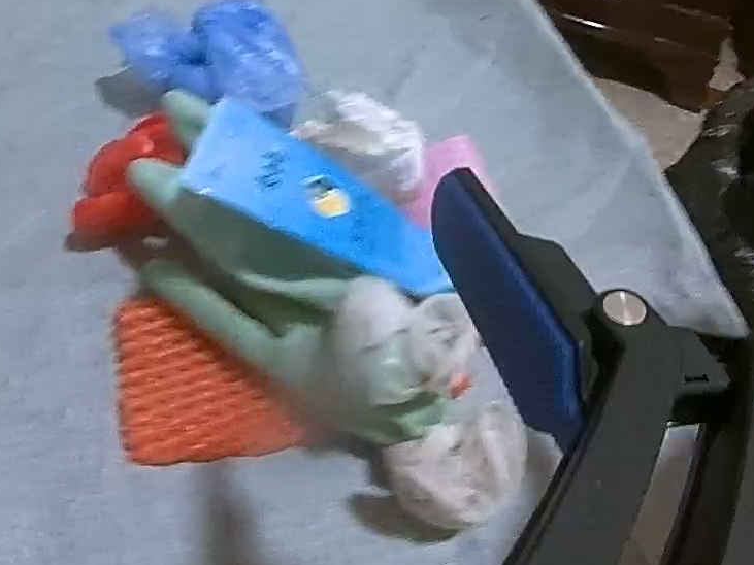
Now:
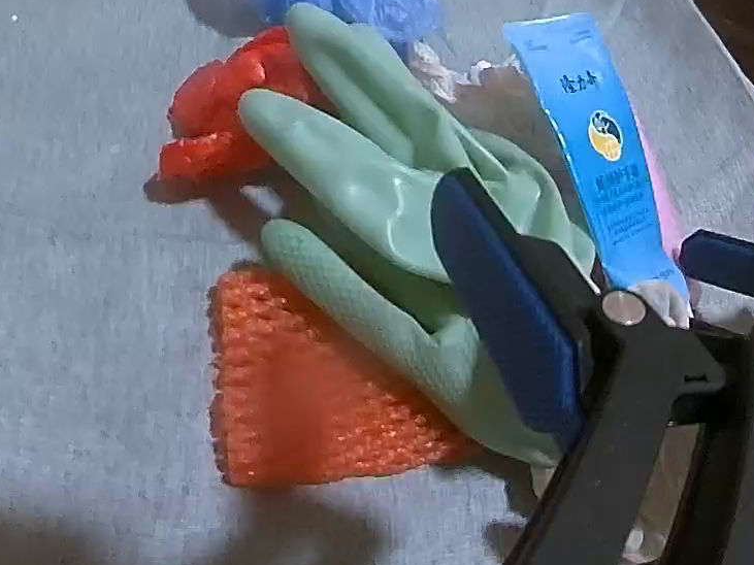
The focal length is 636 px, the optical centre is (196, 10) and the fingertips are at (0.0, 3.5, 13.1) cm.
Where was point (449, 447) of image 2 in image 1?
[305, 431]
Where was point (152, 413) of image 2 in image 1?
[70, 410]
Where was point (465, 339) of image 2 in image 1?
[309, 340]
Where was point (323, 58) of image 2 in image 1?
[191, 133]
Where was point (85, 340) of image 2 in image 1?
[14, 361]
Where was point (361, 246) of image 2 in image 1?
[223, 275]
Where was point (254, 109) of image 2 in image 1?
[139, 174]
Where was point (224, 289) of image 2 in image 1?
[122, 314]
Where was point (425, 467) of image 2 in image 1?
[290, 448]
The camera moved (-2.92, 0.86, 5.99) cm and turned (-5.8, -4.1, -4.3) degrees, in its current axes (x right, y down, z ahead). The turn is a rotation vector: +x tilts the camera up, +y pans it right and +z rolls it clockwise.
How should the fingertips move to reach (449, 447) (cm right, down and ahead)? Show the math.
Match in image 1: (305, 431)
Lens distortion: too large to triangulate
Depth ≈ 13.6 cm
Right of the camera ≈ 7.1 cm
Down from the camera ≈ 12.2 cm
From the fingertips = (right, down, depth) - fingertips = (7.1, 12.2, 13.6) - (0.0, 3.5, 13.1) = (7.1, 8.7, 0.5) cm
Between the fingers? no
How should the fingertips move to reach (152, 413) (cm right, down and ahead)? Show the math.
Match in image 1: (70, 410)
Lens distortion: too large to triangulate
Depth ≈ 15.5 cm
Right of the camera ≈ -1.3 cm
Down from the camera ≈ 11.6 cm
From the fingertips = (right, down, depth) - fingertips = (-1.3, 11.6, 15.5) - (0.0, 3.5, 13.1) = (-1.3, 8.1, 2.4) cm
Between the fingers? no
